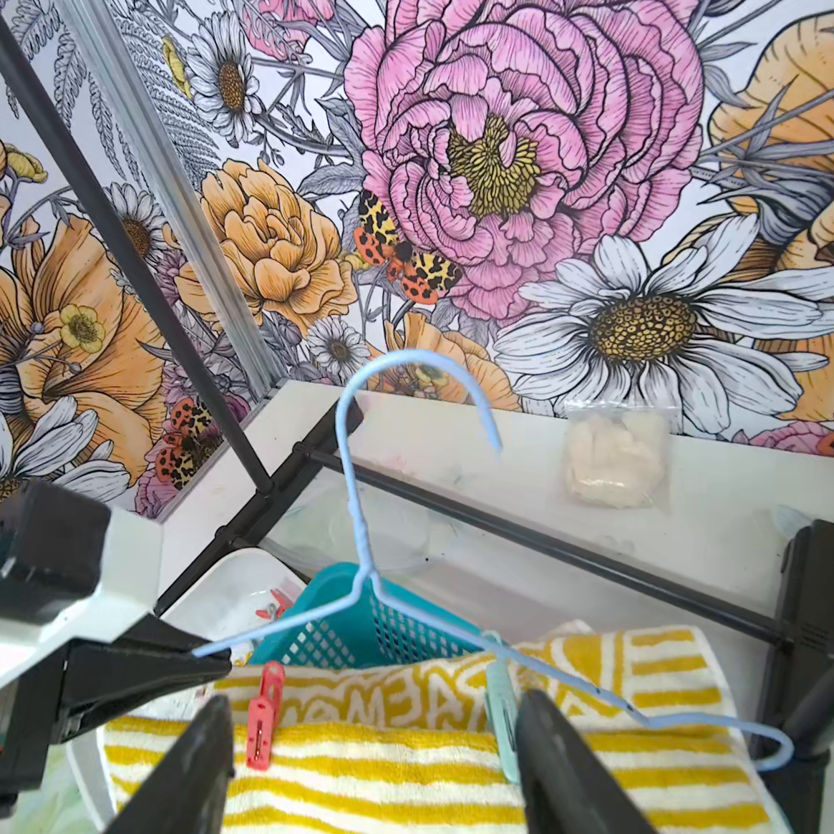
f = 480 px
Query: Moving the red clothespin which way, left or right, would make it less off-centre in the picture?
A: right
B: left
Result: A
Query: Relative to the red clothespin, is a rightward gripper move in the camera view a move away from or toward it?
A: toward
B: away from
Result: B
